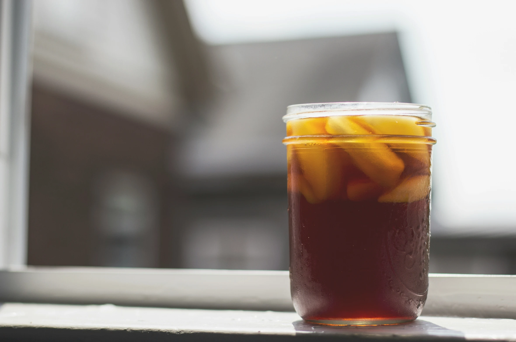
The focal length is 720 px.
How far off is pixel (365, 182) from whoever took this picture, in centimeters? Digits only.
39.1

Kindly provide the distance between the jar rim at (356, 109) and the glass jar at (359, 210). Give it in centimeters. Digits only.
5.9

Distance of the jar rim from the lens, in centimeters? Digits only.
40.8

